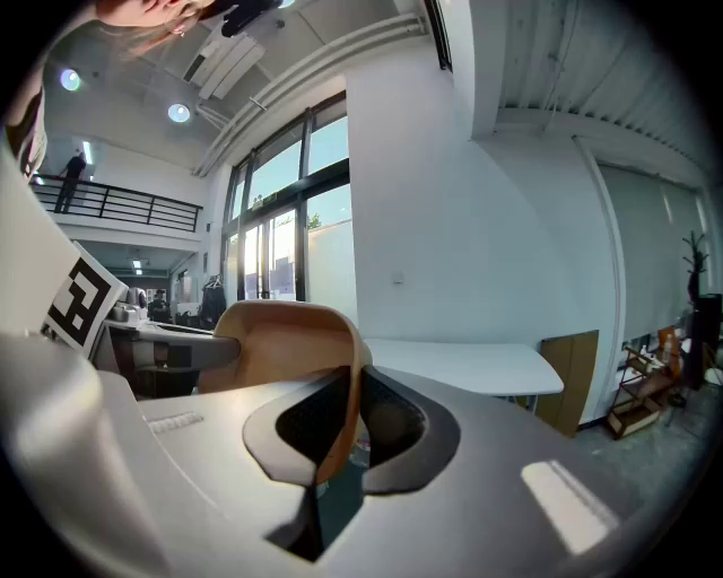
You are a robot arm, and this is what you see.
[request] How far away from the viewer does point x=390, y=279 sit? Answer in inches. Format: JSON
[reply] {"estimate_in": 52.3}
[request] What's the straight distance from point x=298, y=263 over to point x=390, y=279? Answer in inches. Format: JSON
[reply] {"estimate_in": 51.6}
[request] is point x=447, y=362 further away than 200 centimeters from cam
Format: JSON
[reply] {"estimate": false}
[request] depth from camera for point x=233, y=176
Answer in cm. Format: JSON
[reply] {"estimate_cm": 319.9}
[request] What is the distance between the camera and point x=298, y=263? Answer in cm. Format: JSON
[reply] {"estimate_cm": 211.5}
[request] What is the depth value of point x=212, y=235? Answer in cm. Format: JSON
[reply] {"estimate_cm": 299.6}
